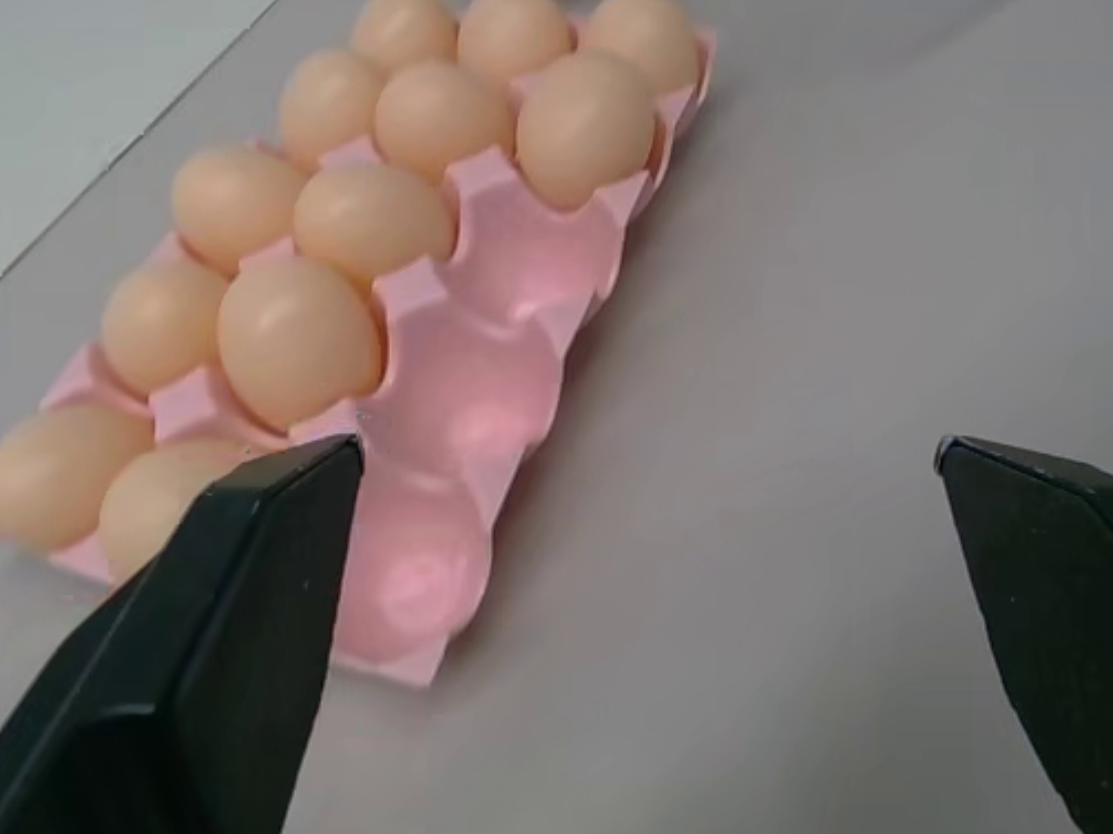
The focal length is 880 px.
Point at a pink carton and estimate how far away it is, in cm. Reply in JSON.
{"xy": [483, 324], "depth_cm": 23.2}
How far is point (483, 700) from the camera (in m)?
0.196
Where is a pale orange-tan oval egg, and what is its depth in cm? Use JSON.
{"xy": [585, 118], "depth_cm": 24.3}
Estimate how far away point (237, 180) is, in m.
0.252
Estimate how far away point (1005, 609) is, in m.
0.091
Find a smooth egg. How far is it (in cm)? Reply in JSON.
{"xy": [363, 217], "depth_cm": 23.3}
